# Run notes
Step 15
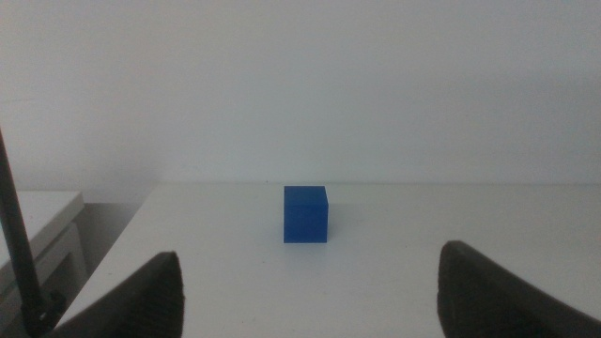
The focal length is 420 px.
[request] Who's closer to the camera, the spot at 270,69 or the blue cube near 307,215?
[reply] the blue cube near 307,215
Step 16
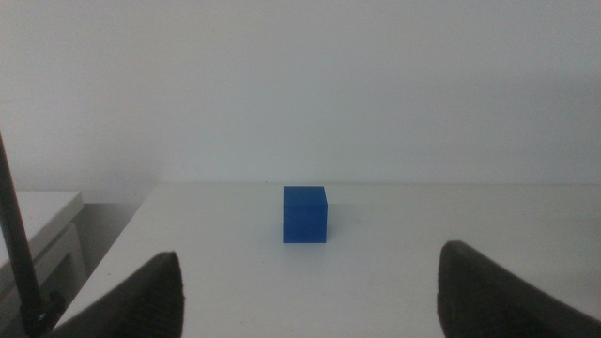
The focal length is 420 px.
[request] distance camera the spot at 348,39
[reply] 57.0cm
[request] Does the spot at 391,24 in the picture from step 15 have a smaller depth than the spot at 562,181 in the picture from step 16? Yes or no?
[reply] yes
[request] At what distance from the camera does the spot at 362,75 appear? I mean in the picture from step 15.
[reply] 58.8cm
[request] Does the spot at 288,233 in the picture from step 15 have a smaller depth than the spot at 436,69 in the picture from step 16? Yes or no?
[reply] yes
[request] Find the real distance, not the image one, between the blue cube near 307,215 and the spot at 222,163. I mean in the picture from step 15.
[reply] 21.7cm
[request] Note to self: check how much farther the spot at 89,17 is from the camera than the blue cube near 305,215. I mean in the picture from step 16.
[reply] 8.2cm
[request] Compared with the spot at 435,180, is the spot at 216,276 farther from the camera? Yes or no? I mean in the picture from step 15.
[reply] no
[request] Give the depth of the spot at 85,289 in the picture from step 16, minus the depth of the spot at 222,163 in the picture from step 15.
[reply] -21.9cm
